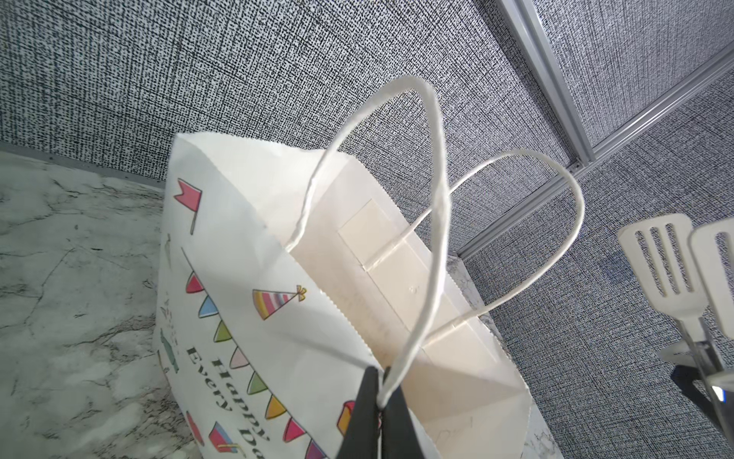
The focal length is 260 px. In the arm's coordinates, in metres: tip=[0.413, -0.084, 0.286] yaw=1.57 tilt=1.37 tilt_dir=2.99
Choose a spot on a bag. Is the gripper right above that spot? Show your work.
Bag: pixel (266, 357)
Where the gripper would land: (340, 398)
Offset right in the picture ~ -0.026 m
Offset up in the picture ~ 0.018 m
Picture right, in the arm's axes = (cos(yaw), sin(yaw)) = (cos(1.57), sin(1.57)) = (0.001, 1.000)
Picture up, in the arm's axes = (-sin(yaw), cos(yaw)) = (-1.000, 0.001)
Move = offset right * picture right + offset up * picture up = -0.026 * (0.001, 1.000) + 0.018 * (-1.000, 0.001) = (-0.018, -0.026) m
New position = tip + move = (0.413, -0.084) + (-0.018, -0.026) = (0.395, -0.110) m
Length of the move = sqrt((-0.018)**2 + (-0.026)**2) = 0.032 m
Lined up (within 0.02 m)? 0.032 >= 0.02, so no
